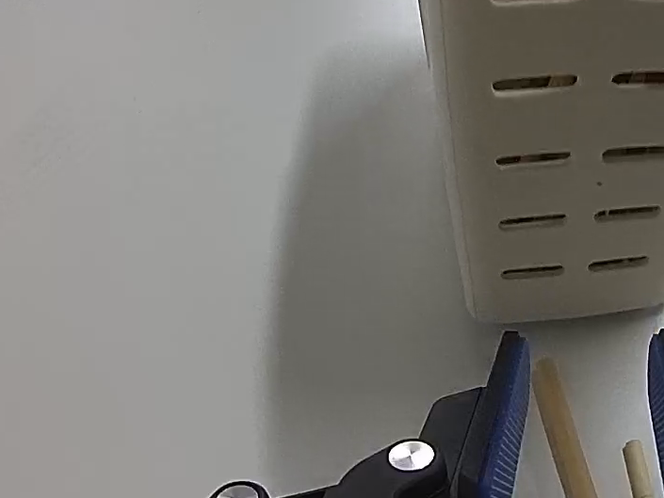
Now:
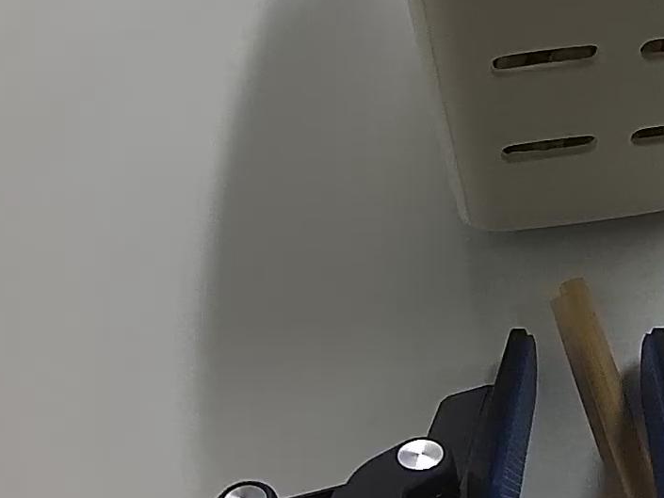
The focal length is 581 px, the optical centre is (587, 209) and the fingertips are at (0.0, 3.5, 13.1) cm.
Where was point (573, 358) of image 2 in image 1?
[545, 421]
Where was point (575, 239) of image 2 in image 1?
[553, 329]
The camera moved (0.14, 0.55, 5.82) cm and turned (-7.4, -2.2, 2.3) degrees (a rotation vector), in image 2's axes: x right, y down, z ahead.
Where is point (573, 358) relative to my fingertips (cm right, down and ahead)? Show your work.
Match in image 1: (545, 421)
Lens distortion: too large to triangulate
Depth by eye ≈ 11.9 cm
Right of the camera = (x - centre x) × depth / focal length = (573 - 587) × 11.9 / 581 = -0.3 cm
Down from the camera = (y - centre y) × depth / focal length = (358 - 209) × 11.9 / 581 = 3.1 cm
From the fingertips = (right, down, depth) - fingertips = (-0.3, 3.1, 11.9) - (0.0, 3.5, 13.1) = (-0.3, -0.4, -1.2) cm
Between the fingers? yes
